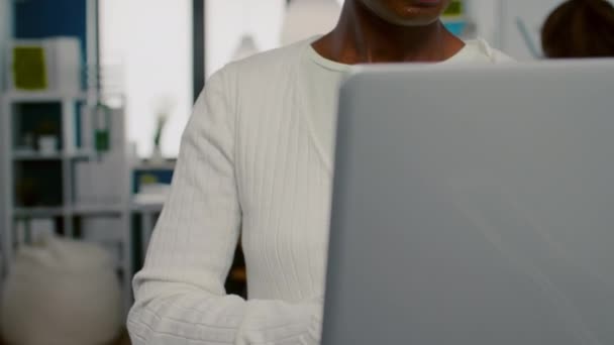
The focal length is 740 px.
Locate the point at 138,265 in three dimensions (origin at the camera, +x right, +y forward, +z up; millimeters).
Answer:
(-1166, 5117, -648)

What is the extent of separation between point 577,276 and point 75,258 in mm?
3864

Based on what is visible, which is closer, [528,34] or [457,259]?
[457,259]

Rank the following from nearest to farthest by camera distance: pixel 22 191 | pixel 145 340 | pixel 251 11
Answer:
pixel 145 340 < pixel 22 191 < pixel 251 11

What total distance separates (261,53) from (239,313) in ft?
1.17

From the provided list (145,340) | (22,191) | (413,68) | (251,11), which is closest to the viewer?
(413,68)

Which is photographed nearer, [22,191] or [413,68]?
[413,68]

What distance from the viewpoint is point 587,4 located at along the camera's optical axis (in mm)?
1619

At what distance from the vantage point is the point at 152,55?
5441 millimetres

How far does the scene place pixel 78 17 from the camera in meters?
5.26

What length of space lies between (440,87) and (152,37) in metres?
5.37

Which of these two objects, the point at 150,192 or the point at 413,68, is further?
the point at 150,192

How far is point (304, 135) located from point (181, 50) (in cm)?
493

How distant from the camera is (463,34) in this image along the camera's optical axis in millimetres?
3594

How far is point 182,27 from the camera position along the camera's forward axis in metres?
5.47

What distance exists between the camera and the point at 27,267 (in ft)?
12.7

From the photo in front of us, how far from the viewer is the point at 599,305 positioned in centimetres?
31

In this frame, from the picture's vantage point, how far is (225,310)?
21.6 inches

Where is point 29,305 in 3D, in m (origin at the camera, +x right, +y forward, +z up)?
(-1.41, 3.75, -0.67)

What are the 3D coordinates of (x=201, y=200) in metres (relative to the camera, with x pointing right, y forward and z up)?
(-0.10, 0.69, -0.03)

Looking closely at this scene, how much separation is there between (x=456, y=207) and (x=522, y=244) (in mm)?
31

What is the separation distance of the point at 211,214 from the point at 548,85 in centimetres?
45

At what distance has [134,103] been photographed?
5.44 m
